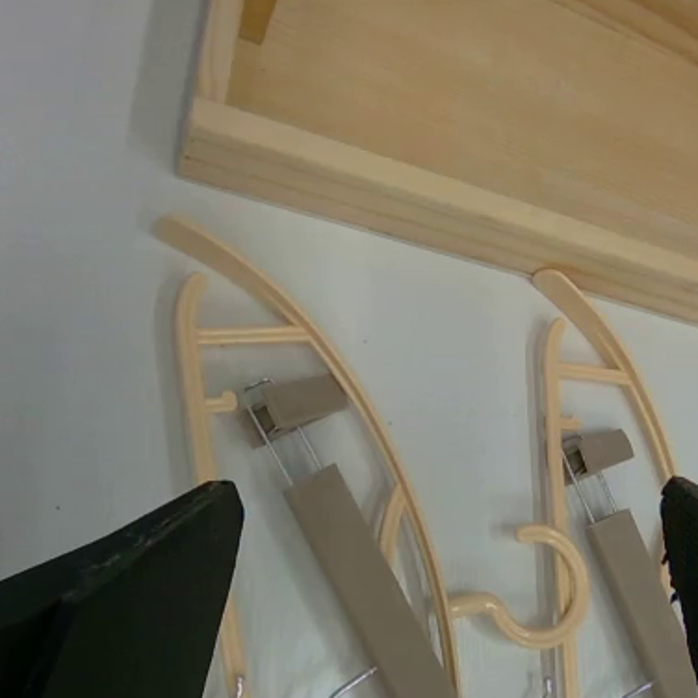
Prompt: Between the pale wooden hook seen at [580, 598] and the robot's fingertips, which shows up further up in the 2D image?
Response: the robot's fingertips

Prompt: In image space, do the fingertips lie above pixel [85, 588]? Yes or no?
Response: yes

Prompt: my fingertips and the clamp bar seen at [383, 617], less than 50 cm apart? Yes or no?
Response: yes

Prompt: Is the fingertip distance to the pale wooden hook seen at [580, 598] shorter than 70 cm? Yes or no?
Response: yes

